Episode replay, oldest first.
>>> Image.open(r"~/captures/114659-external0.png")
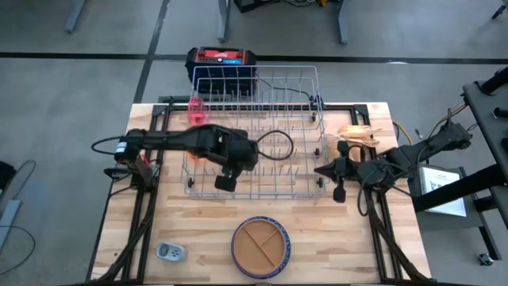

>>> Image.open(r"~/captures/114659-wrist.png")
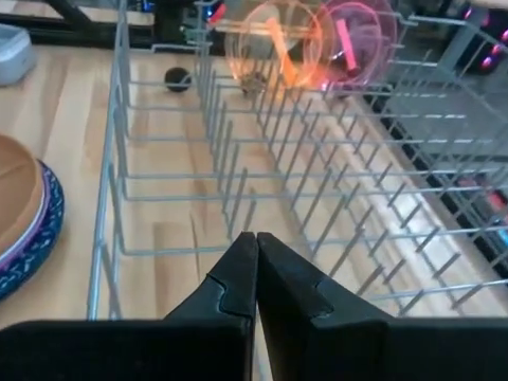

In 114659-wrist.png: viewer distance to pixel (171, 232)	384 mm
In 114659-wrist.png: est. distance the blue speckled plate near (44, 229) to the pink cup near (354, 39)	497 mm
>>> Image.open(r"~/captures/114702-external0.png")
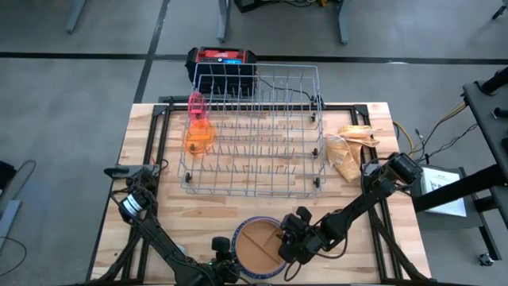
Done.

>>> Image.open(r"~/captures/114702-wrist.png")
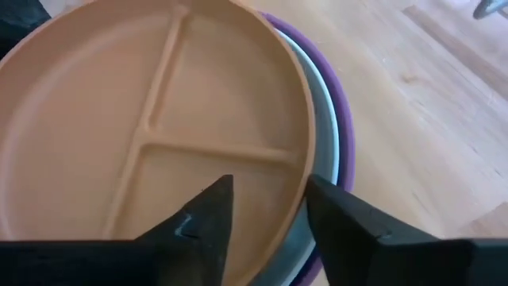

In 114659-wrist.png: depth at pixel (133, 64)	609 mm
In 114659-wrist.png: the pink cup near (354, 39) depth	539 mm
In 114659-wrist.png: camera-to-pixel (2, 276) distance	278 mm
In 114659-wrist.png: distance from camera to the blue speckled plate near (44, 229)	310 mm
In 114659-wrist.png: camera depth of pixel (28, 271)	286 mm
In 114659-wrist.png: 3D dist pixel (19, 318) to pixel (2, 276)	41 mm
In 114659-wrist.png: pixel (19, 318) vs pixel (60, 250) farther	pixel (60, 250)
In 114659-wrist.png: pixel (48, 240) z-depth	308 mm
